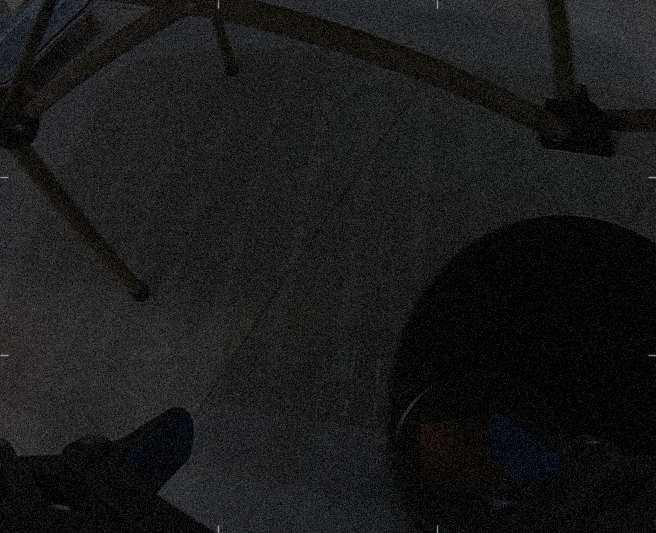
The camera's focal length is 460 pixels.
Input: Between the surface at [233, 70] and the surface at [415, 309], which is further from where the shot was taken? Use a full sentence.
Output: Of the surface at [415, 309] and the surface at [233, 70], the more remote from the camera is the surface at [233, 70].
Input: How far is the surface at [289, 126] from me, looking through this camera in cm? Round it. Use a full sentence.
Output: From the lens, the surface at [289, 126] is about 68 cm away.
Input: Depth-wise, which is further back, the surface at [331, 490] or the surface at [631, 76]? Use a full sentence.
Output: Looking at the surface at [331, 490] and the surface at [631, 76], the one further back is the surface at [631, 76].
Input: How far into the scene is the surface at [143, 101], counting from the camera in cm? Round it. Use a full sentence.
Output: In camera coordinates, the surface at [143, 101] has a depth of 75 cm.
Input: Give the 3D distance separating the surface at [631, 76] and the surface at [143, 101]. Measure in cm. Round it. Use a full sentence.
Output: The straight-line distance between the surface at [631, 76] and the surface at [143, 101] is 91 cm.
